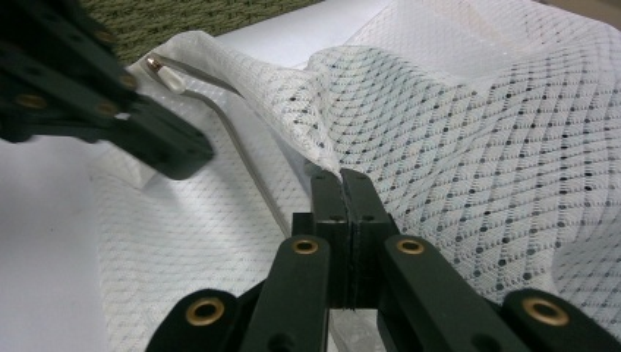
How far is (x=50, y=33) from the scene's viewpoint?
4.67 inches

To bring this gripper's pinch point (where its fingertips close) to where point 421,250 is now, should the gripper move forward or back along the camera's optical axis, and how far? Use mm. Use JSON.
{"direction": "back", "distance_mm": 41}

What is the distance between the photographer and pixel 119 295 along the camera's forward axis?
172 millimetres

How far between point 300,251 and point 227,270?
12.3 centimetres

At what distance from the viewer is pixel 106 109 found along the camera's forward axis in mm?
122

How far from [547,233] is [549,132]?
0.059m

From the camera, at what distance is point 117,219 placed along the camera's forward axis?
19.9 cm

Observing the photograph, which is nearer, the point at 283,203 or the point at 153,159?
the point at 153,159

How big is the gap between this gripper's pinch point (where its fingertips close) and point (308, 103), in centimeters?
4.9

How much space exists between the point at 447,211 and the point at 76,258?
0.208 meters

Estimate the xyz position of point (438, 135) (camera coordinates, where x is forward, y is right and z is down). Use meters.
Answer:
(0.179, 0.072, -0.022)

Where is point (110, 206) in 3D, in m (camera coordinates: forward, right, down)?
(0.204, -0.129, 0.020)

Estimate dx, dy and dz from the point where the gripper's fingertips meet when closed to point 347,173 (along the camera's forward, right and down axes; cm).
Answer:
(0.5, 0.5, -0.7)

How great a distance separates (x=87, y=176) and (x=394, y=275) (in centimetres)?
22.9

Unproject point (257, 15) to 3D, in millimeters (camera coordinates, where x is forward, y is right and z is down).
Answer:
(345, -58, -174)

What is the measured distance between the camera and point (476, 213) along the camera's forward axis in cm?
15.5

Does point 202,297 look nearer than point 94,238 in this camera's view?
Yes

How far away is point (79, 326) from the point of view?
16.2 cm

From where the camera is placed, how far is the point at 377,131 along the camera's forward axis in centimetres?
19.4

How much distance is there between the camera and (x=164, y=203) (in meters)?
0.207

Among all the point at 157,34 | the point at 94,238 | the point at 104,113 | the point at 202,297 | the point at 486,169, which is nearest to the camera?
the point at 202,297

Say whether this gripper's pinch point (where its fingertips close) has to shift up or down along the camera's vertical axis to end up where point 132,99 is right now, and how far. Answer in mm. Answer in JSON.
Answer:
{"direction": "up", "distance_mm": 39}

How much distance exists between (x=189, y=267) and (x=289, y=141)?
0.334ft

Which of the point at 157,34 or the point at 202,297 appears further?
the point at 157,34

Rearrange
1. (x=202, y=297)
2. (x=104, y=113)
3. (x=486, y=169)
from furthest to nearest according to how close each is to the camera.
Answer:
(x=486, y=169) > (x=104, y=113) > (x=202, y=297)

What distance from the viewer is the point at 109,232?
194mm

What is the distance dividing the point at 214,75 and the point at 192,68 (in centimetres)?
2.1
